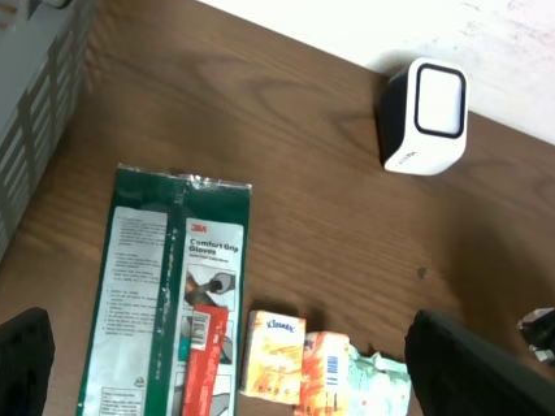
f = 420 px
Question: Relative to the gripper, how far over to the left or right is the package at pixel column 271, row 381? Answer in millimeters.
Answer: right by 39 millimeters

Question: Forward distance along the gripper's axis, fingertips to the package at pixel column 271, row 381? Answer in millimeters.
Answer: 186 millimeters

